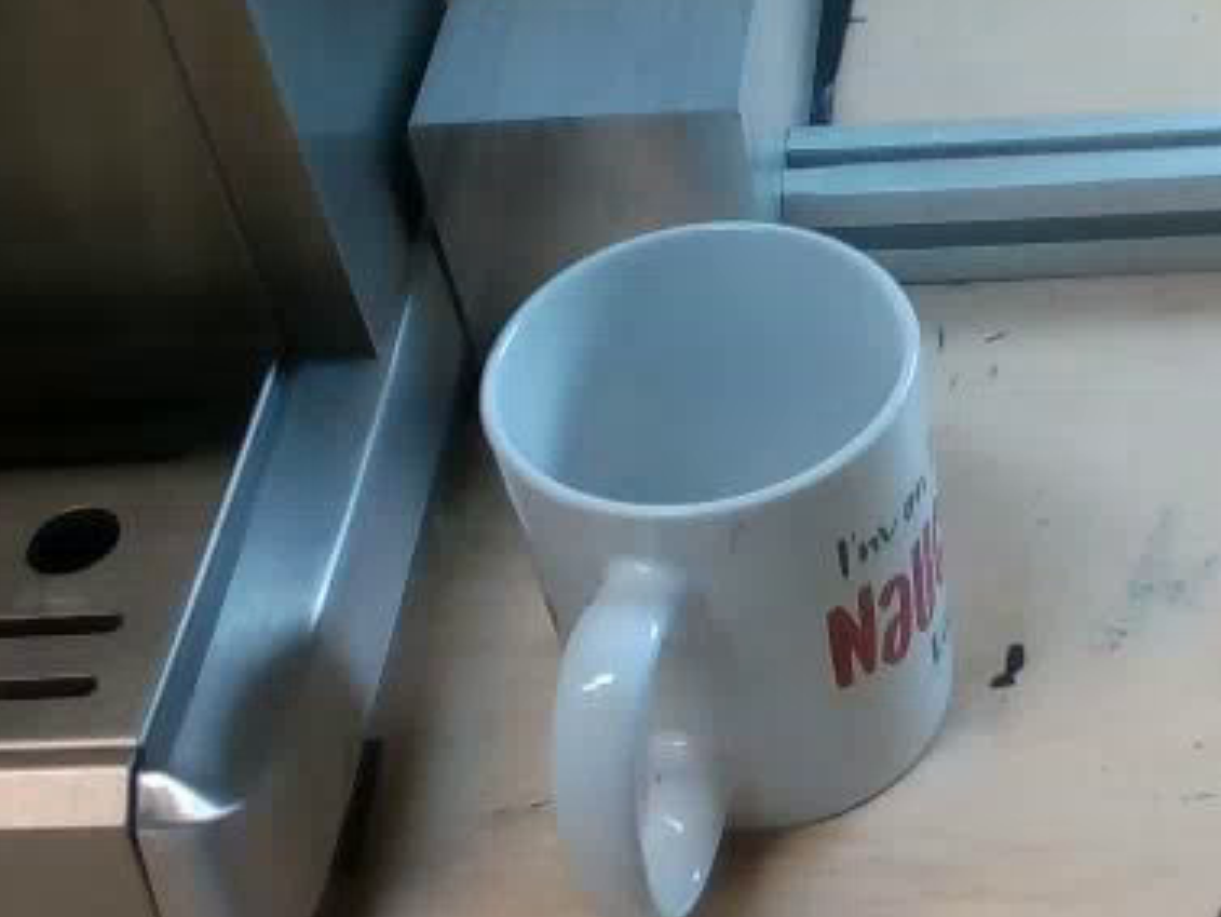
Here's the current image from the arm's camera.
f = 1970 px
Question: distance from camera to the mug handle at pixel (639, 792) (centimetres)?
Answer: 34

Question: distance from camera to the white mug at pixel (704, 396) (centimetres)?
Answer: 41

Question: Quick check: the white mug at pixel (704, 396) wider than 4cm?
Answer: Yes.

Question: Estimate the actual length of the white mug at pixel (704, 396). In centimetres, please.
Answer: 12

